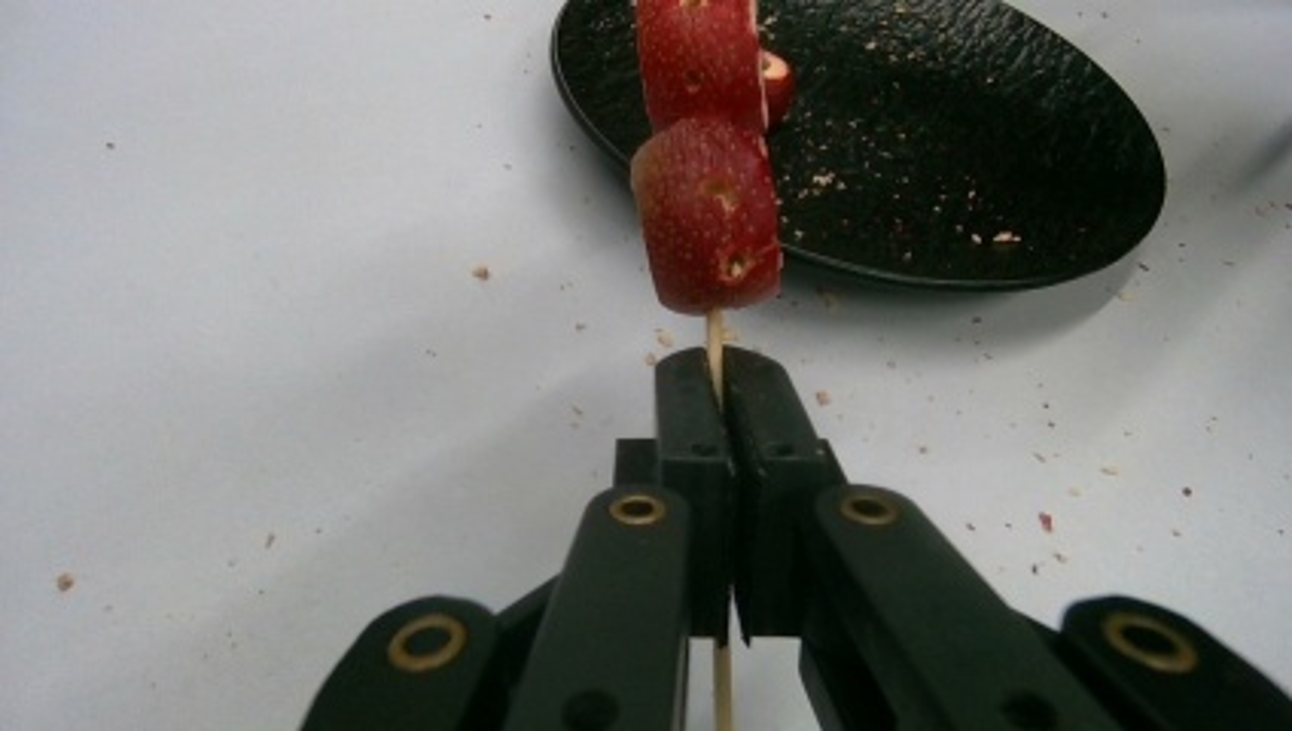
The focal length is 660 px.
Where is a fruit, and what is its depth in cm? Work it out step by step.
Position in the image: (702, 169)
Opposite edges: (690, 121), (727, 306)
Size in the image = sqrt((727 - 690)^2 + (306 - 121)^2) = 189 px
Actual size: about 2.5 cm
Depth = focal length * actual size / size in the image = 660 * 2.5 / 189 = 8.7 cm
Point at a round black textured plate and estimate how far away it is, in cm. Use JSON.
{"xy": [967, 156], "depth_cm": 22.7}
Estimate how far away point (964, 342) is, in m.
0.19
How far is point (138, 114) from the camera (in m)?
0.20
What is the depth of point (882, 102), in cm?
24.5
